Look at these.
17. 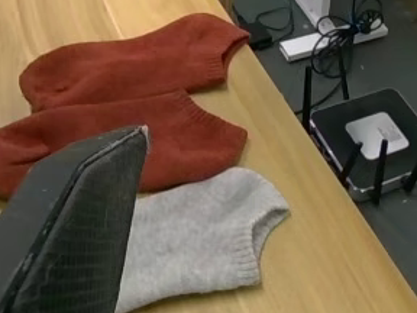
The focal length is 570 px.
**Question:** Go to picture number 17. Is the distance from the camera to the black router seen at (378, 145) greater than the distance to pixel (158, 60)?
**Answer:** yes

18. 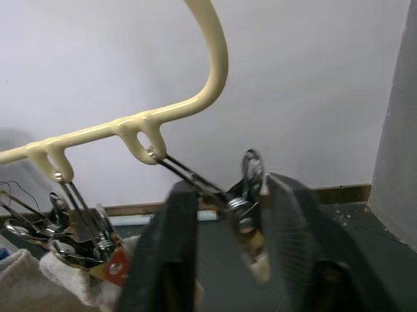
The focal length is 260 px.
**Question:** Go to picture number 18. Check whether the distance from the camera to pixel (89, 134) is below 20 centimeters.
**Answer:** yes

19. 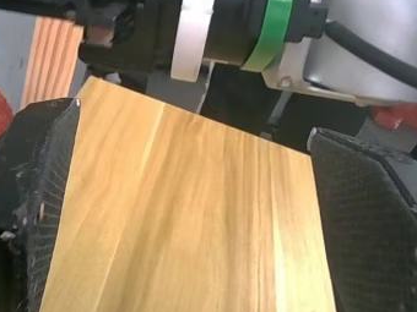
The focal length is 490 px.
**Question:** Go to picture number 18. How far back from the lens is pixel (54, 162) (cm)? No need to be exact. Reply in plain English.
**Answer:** The camera is 16 centimeters from pixel (54, 162).

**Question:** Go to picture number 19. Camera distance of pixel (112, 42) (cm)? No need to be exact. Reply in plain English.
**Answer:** I'd estimate 15 centimeters.

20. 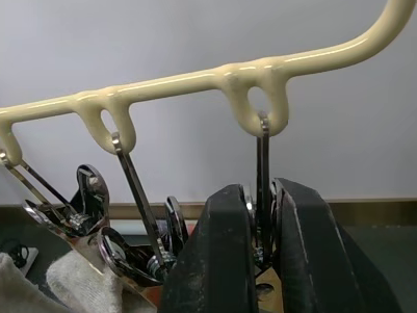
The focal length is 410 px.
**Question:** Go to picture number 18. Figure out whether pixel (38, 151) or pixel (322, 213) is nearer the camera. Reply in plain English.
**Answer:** Pixel (322, 213) is in front.

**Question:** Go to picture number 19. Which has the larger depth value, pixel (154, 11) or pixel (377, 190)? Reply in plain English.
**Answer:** I'd go with pixel (154, 11).

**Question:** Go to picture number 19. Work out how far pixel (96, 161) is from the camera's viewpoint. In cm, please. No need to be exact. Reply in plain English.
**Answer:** I'd say 47 centimeters.

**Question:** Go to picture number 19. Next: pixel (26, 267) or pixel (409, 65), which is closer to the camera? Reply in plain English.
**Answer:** Pixel (26, 267) is the nearer one.

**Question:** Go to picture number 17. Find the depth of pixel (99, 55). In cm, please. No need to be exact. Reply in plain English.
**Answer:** Depth: 52 centimeters.

